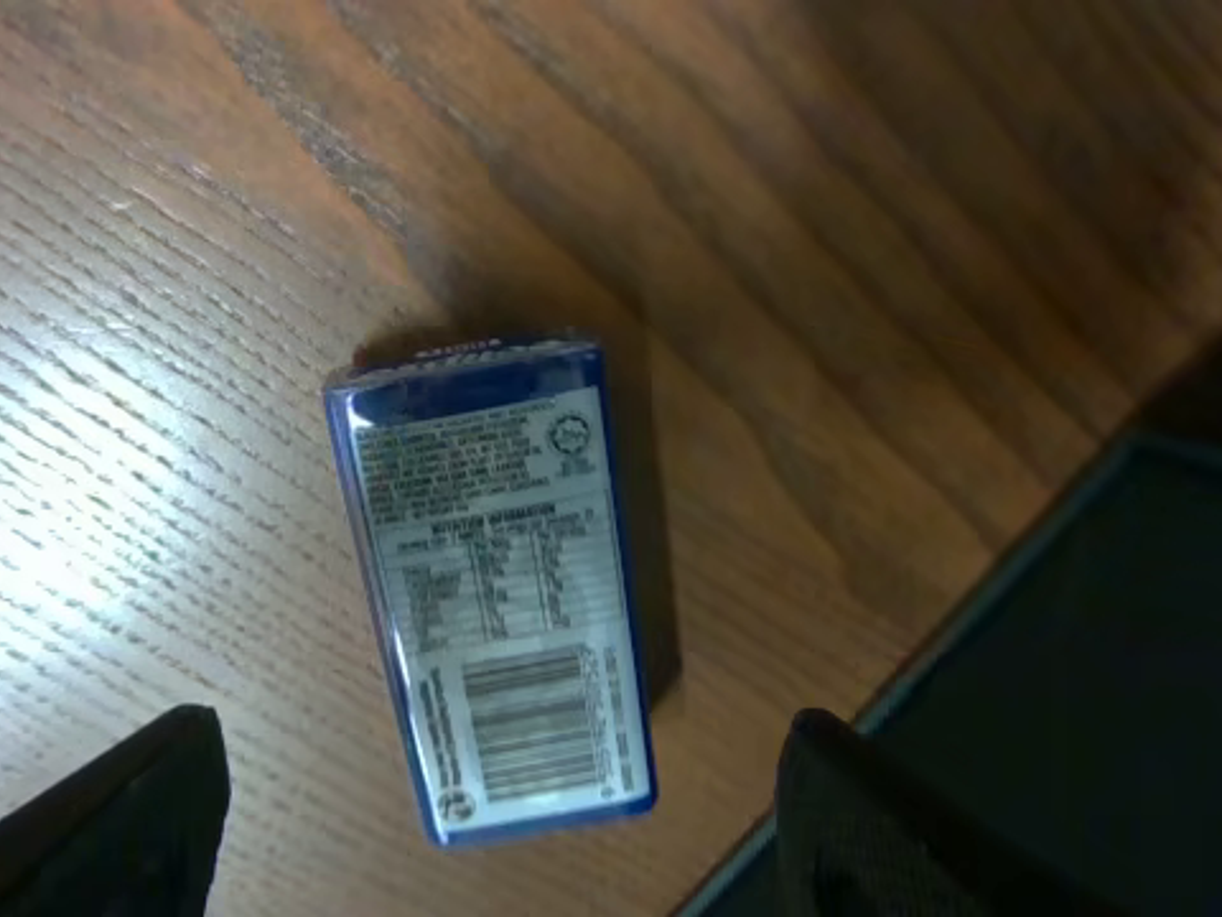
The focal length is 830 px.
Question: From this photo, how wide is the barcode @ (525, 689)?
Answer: Around 1.8 centimetres.

